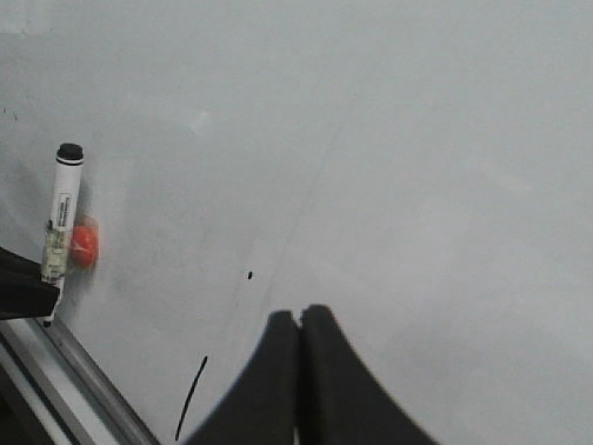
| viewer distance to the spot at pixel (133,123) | 33.0 centimeters |
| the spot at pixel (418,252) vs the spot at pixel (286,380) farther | The spot at pixel (418,252) |
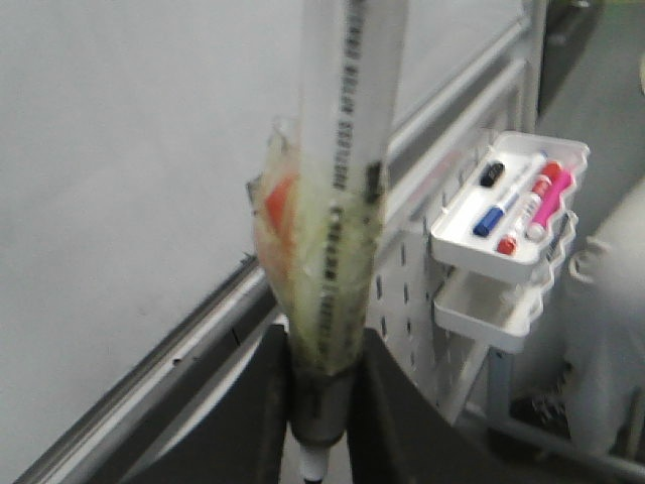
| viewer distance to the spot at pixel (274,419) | 7.7 centimeters |
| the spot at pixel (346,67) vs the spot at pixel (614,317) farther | The spot at pixel (614,317) |
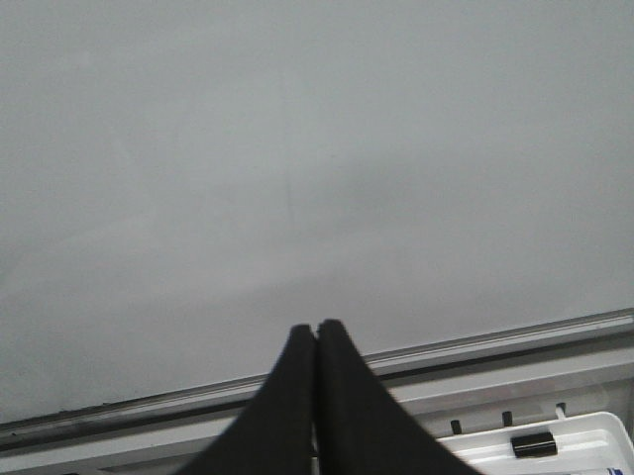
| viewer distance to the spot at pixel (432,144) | 22.8 centimeters |
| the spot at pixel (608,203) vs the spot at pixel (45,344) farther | The spot at pixel (45,344) |
